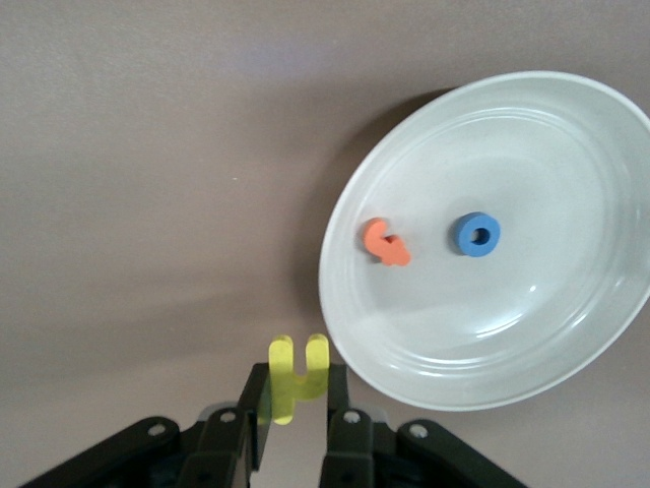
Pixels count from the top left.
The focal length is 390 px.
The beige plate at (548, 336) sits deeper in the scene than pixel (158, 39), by 7.8 centimetres.
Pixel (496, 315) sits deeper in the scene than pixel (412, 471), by 14.5 centimetres.
